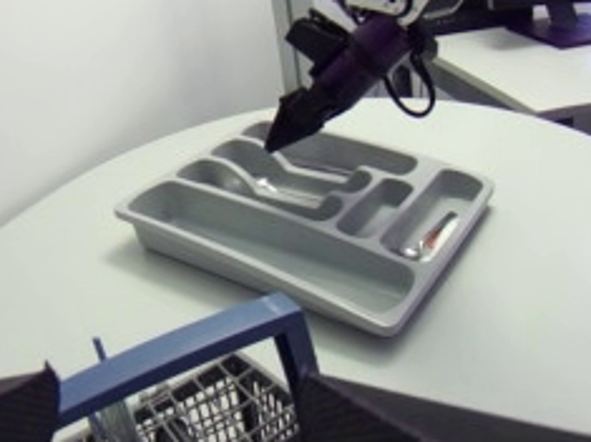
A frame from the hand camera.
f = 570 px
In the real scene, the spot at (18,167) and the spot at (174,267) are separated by 35 cm, point to point.
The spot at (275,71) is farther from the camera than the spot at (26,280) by 73 cm.
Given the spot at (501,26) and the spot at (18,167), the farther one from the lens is the spot at (501,26).
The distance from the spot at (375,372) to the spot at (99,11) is 74 cm.
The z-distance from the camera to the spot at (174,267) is 63 cm.
